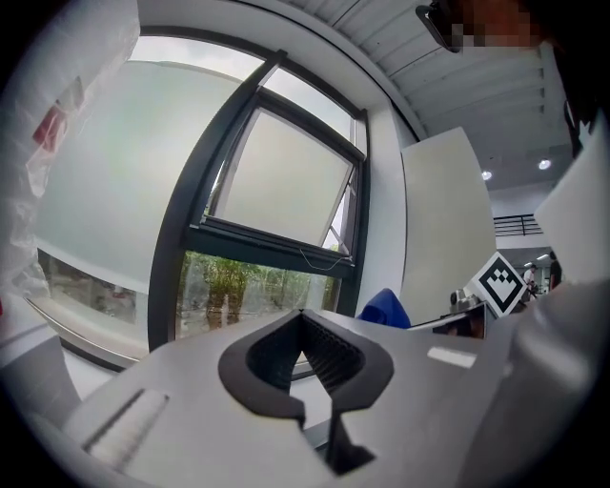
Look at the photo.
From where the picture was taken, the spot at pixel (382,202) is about 80.8 centimeters away.
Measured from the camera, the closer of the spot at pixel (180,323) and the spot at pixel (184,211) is the spot at pixel (184,211).
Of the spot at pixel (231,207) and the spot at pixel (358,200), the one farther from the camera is the spot at pixel (358,200).
